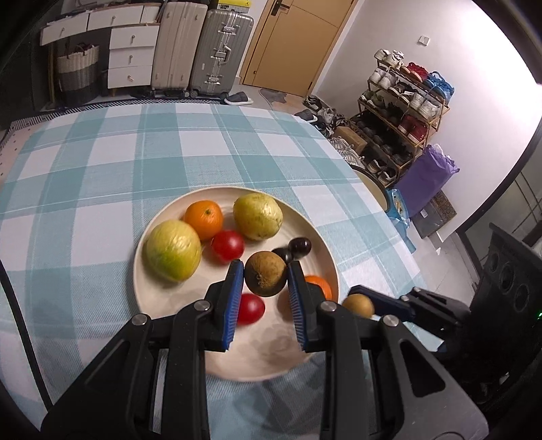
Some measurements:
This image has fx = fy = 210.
- depth to the spot at (x=203, y=54): 110.8 centimetres
- the spot at (x=320, y=189) range from camera: 34.1 centimetres
- the spot at (x=182, y=139) depth from viewpoint: 30.5 centimetres
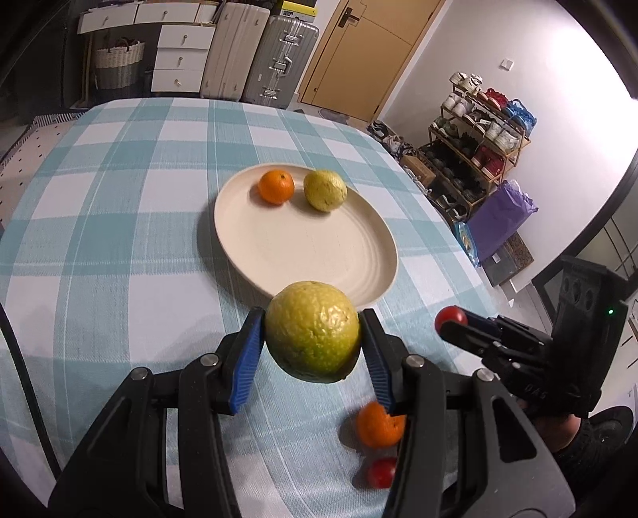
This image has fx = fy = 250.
- depth to the spot at (x=154, y=87): 105.8 centimetres
- the spot at (x=192, y=236) range from camera: 20.6 centimetres
- the spot at (x=171, y=69) depth from viewpoint: 101.4 centimetres
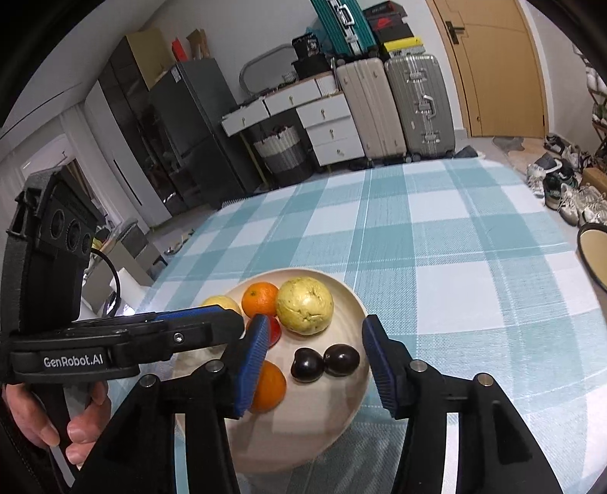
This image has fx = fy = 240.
- depth to the spot at (x=366, y=124): 136.3 centimetres
- the spot at (x=333, y=70) range from camera: 122.4 centimetres
- the spot at (x=381, y=213) depth from viewpoint: 30.6 centimetres
